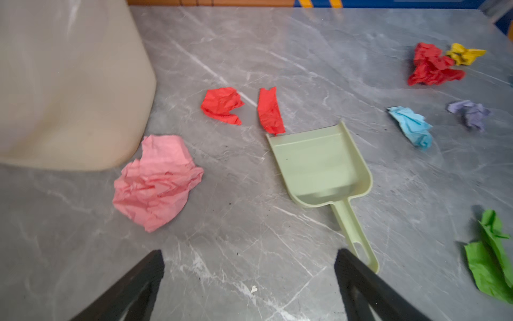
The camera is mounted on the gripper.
Considering the red strip at [270, 111] and the pink wad at [155, 180], the object farther from the gripper's fingertips is the red strip.
the on-screen vertical direction for getting the red wad at [220, 106] to the pink wad at [155, 180] is down
To line the red wad at [220, 106] up with the gripper, the robot's other arm would have to move it in this image to the right.
